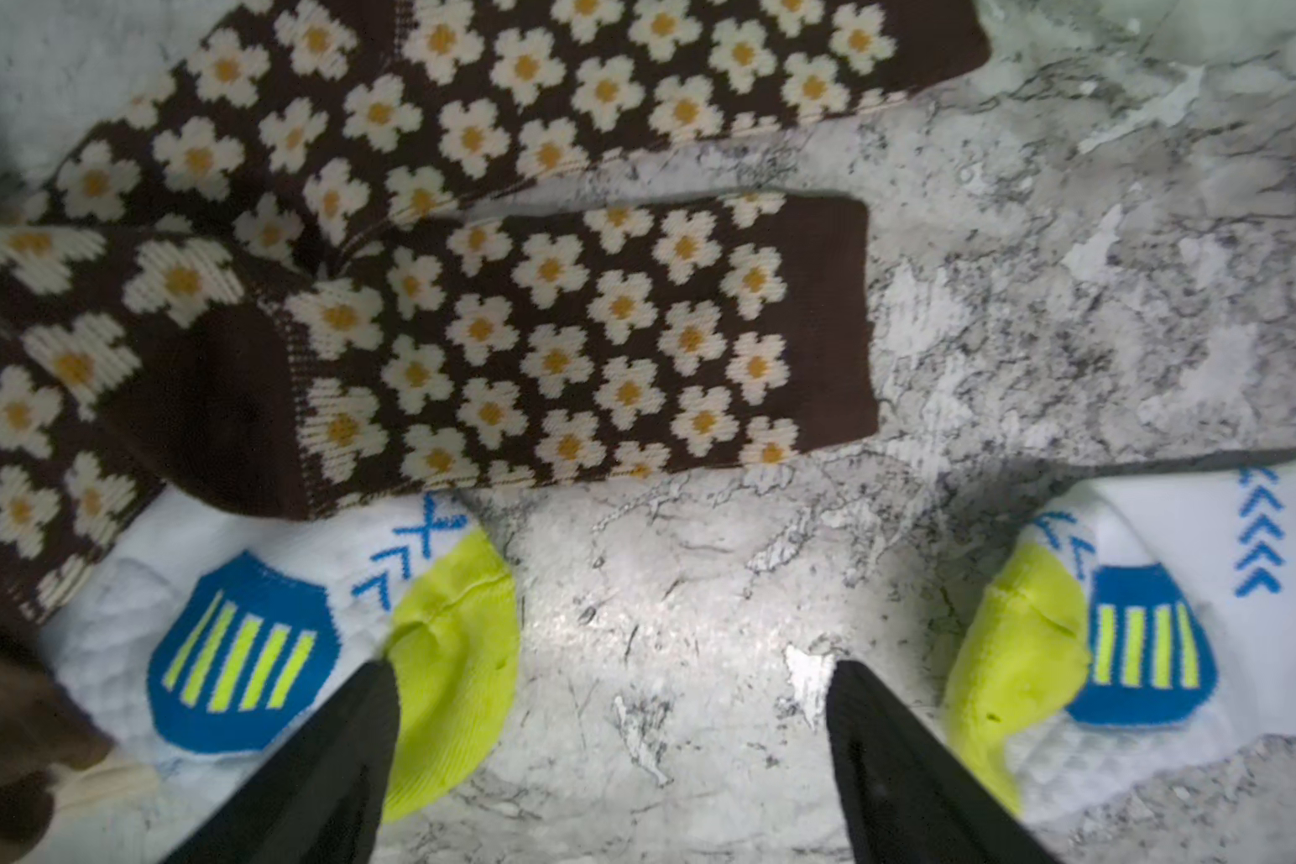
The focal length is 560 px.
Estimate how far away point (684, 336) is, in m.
0.166
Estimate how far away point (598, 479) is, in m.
0.171
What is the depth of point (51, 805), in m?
0.155
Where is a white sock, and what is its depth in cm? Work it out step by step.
Location: (1269, 543)
Edges: (1179, 475), (1223, 756)
Size in the image = sqrt((1223 - 1179)**2 + (756 - 475)**2) = 284 px
True size ~ 8.7 cm
Depth = focal length * true size / size in the image = 560 * 8.7 / 284 = 17.2 cm
